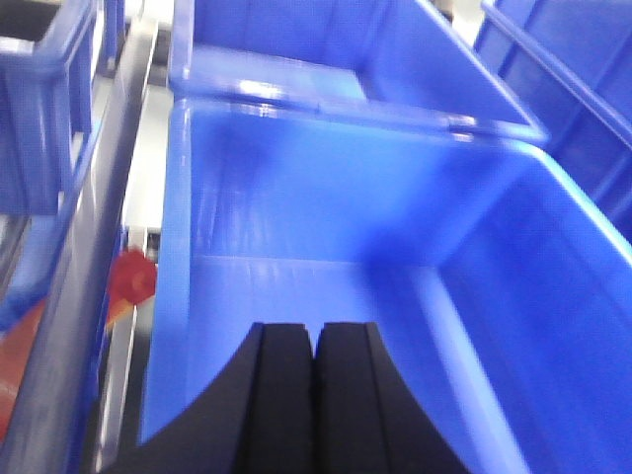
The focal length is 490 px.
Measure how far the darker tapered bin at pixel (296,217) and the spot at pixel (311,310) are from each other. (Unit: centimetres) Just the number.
8.9

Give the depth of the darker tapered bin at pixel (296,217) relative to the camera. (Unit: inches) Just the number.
18.4

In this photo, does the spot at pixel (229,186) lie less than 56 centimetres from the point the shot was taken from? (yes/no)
Yes.

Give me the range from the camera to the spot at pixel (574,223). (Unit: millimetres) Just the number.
421

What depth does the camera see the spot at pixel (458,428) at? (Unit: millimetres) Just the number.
423

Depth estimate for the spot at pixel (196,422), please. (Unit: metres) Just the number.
0.079

